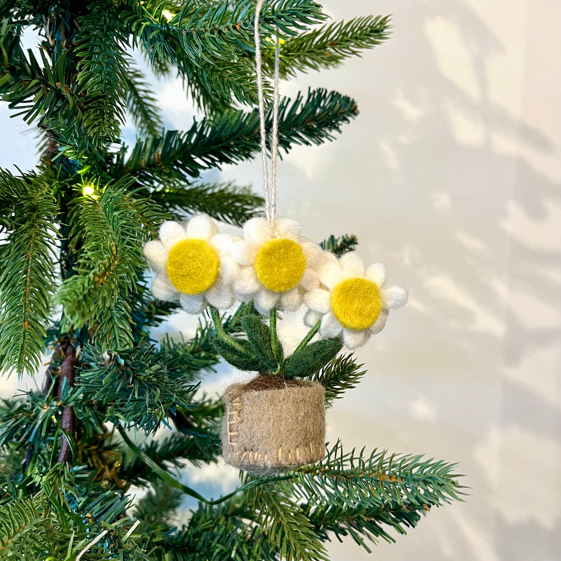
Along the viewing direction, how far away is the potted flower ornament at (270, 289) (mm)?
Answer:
about 338 millimetres
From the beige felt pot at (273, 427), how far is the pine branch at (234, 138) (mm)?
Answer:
about 145 millimetres
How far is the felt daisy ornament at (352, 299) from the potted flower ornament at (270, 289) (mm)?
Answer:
about 34 millimetres
